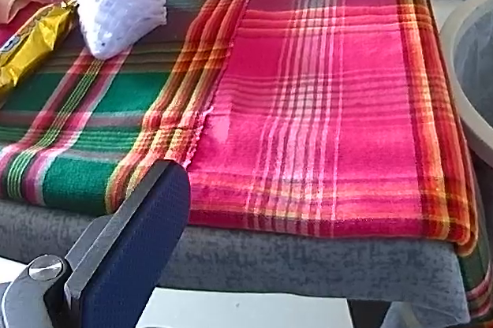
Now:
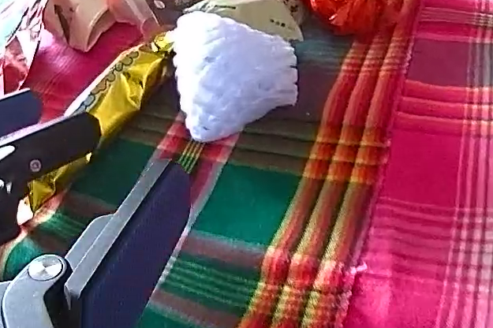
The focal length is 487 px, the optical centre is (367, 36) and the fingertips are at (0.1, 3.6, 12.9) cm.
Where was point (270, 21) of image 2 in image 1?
out of view
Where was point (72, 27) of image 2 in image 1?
out of view
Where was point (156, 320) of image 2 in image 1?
[64, 162]
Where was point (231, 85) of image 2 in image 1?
[120, 8]
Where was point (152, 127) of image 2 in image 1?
[63, 62]
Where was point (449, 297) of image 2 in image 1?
[270, 123]
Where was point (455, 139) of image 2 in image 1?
[280, 39]
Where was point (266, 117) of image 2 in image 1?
[146, 38]
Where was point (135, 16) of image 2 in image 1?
out of view
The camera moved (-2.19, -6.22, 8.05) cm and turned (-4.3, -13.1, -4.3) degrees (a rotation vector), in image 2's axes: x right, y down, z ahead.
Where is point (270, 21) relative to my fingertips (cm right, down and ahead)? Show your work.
Match in image 1: out of view, so can't triangulate
Estimated depth ≈ 22.7 cm
Right of the camera = (x - centre x) * depth / focal length = (270 - 367) * 22.7 / 487 = -4.5 cm
Down from the camera = (y - centre y) * depth / focal length = (21 - 36) * 22.7 / 487 = -0.7 cm
Offset = (right, down, depth) - fingertips = (-4.5, -0.7, 22.7) - (0.1, 3.6, 12.9) = (-4.6, -4.3, 9.8) cm
Is that point where the fingertips would close? no
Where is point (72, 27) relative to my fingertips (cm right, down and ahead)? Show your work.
Match in image 1: out of view, so can't triangulate
Estimated depth ≈ 28.4 cm
Right of the camera ≈ -19.8 cm
Down from the camera ≈ -0.6 cm
Offset = (right, down, depth) - fingertips = (-19.8, -0.6, 28.4) - (0.1, 3.6, 12.9) = (-19.9, -4.2, 15.5) cm
Is that point where the fingertips would close? no
